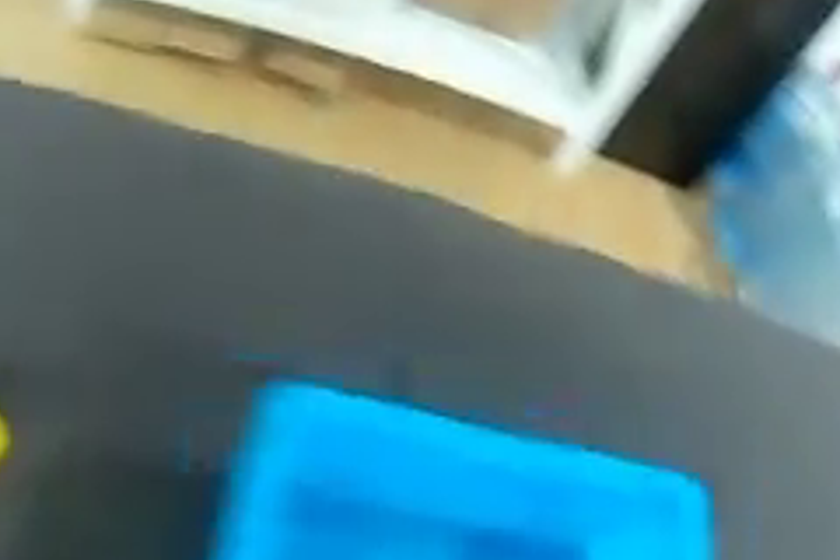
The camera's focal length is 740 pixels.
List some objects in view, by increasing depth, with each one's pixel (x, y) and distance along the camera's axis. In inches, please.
1. cardboard box: [127, 22]; 55.0 in
2. cardboard box: [320, 75]; 57.0 in

